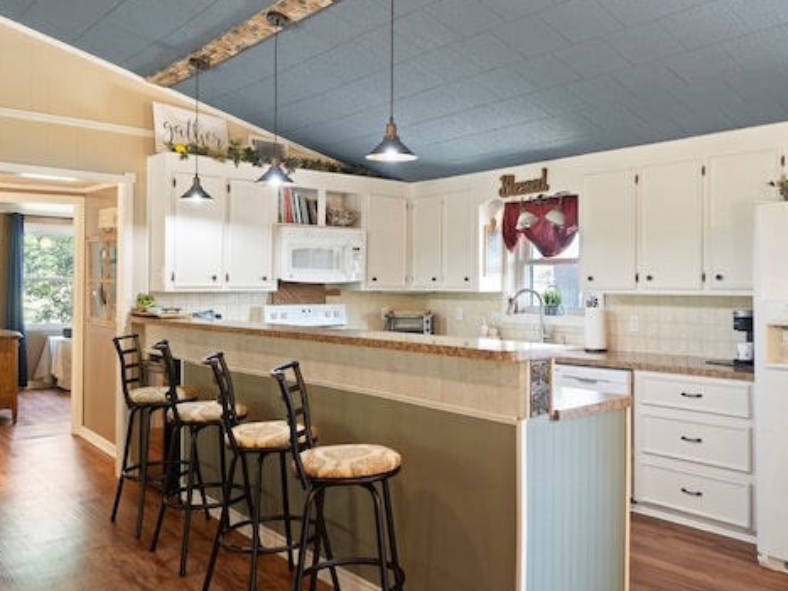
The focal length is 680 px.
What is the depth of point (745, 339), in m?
3.787
